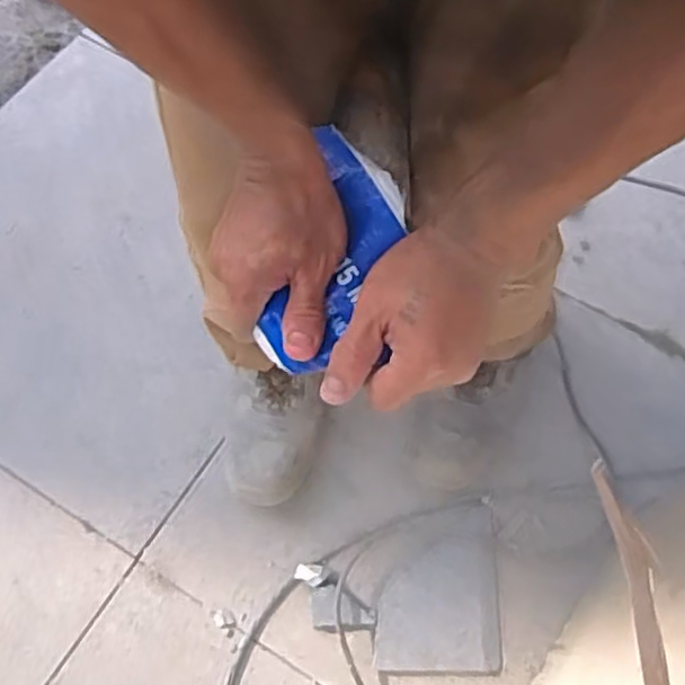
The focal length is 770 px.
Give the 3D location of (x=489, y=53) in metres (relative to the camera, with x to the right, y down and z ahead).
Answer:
(0.090, -0.176, 0.460)

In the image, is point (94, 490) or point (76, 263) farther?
point (76, 263)

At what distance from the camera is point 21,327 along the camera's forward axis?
1030 mm

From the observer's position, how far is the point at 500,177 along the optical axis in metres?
0.39

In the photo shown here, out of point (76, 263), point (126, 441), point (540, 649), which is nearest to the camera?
point (540, 649)

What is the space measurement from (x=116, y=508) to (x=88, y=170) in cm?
50.6

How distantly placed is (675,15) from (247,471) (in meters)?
0.69

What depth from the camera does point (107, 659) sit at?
0.88m

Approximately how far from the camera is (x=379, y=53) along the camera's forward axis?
545 millimetres

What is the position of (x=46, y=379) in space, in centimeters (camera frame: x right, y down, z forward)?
(-37.8, 4.6, 100.7)

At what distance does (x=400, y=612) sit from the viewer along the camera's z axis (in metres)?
0.88

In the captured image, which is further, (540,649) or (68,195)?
(68,195)

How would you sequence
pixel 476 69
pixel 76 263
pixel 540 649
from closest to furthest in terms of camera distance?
pixel 476 69 < pixel 540 649 < pixel 76 263

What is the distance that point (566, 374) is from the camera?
3.349 feet

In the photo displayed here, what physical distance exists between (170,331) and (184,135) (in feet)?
1.74

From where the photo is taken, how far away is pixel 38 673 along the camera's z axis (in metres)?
0.87

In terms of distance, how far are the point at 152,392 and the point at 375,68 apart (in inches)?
23.68

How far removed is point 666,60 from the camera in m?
0.33

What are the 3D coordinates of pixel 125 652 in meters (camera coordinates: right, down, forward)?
(-0.241, 0.345, 0.877)

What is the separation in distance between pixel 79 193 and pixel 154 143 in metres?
0.13

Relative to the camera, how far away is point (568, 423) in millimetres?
986

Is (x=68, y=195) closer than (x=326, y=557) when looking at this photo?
No

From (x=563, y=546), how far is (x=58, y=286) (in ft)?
2.42
